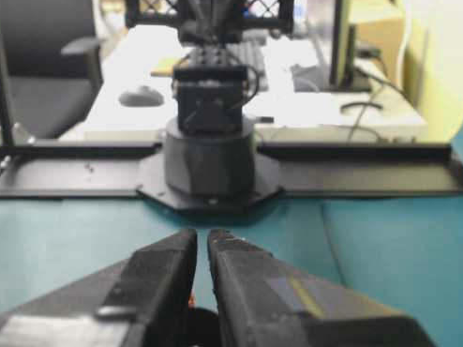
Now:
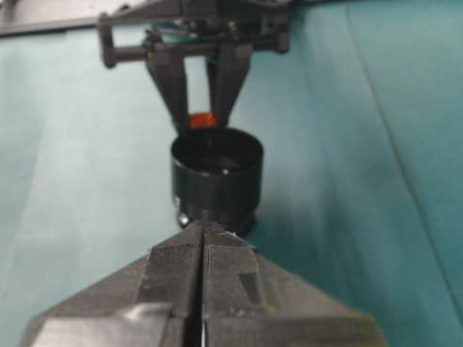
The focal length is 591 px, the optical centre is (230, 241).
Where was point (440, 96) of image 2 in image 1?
[404, 290]
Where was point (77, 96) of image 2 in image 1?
[65, 259]
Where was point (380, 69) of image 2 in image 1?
[350, 261]
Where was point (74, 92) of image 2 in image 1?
[63, 256]
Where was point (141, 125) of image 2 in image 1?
hidden
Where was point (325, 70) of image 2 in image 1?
[300, 258]
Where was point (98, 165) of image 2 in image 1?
hidden
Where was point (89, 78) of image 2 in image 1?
[79, 244]
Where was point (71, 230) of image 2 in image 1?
out of view
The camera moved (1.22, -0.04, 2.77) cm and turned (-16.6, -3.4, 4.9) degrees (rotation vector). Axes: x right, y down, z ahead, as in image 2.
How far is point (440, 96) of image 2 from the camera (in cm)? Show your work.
Same point in image 1: (404, 290)
Lens distortion: small
With the camera's turn undone = (404, 290) rotated by (16.6, 3.4, -4.9) degrees = (444, 99)
Disparity in x = 444 - 440 = 4 px, too small to triangulate
Depth by eye ~ 59.5 cm
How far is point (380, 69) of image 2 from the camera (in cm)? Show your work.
Same point in image 1: (350, 261)
Lens distortion: small
With the camera's turn undone = (350, 261) rotated by (16.6, 3.4, -4.9) degrees = (386, 73)
Disparity in x = 386 - 380 = 6 px, too small to triangulate
Depth by eye ~ 63.9 cm
